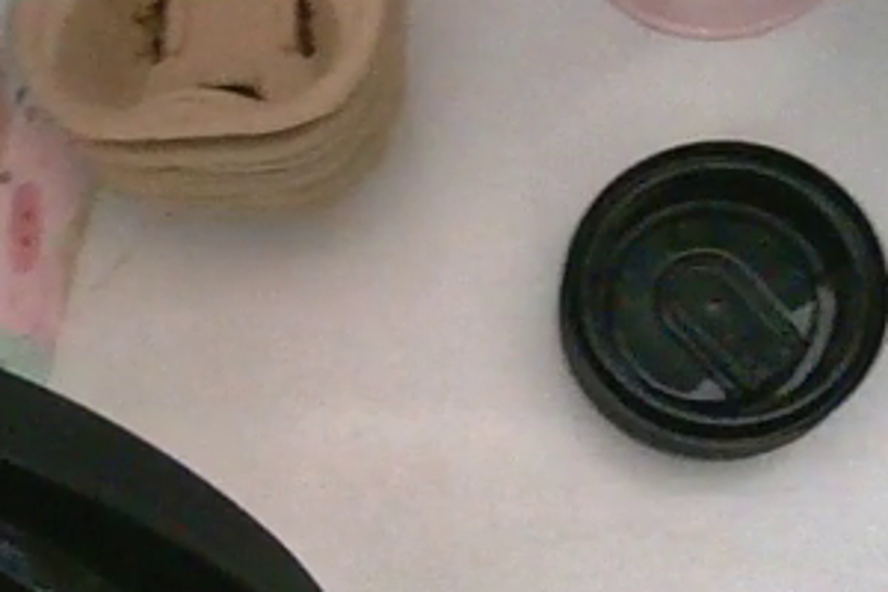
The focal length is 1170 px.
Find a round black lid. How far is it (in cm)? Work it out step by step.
Position in the image: (723, 285)
Edges: (560, 300), (886, 300)
Size in the image = 886 − 560 = 326 px
Actual size ≈ 8.9 cm
Depth = focal length × actual size / size in the image = 1170 × 8.9 / 326 = 31.9 cm
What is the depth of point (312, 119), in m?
0.312
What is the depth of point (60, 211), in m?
0.391
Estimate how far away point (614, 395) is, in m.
0.329
